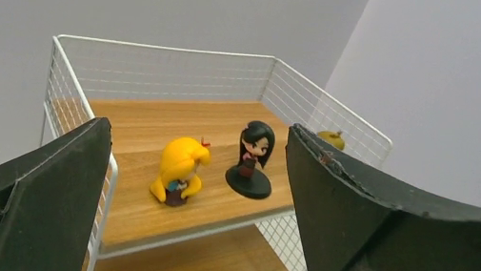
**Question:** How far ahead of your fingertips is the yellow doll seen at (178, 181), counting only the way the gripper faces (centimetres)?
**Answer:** Approx. 4.8cm.

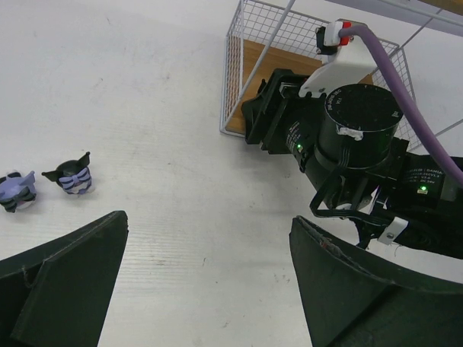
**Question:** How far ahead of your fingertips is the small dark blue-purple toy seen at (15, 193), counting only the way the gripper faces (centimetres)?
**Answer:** Approx. 10.1cm.

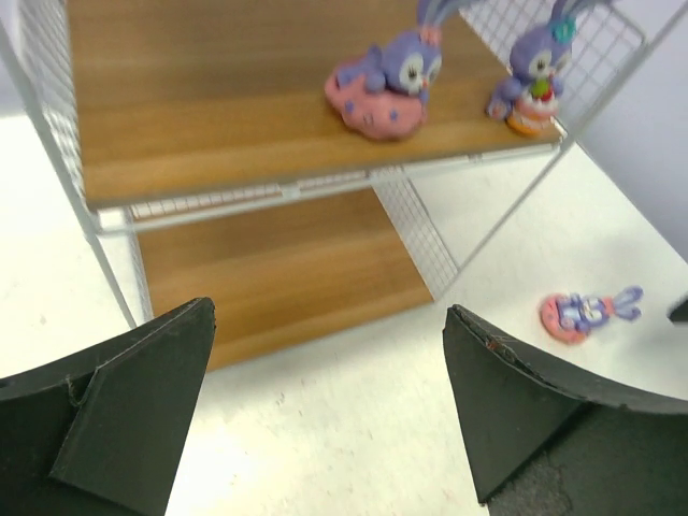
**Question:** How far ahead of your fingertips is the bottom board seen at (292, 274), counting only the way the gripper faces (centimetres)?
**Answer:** Approx. 19.7cm.

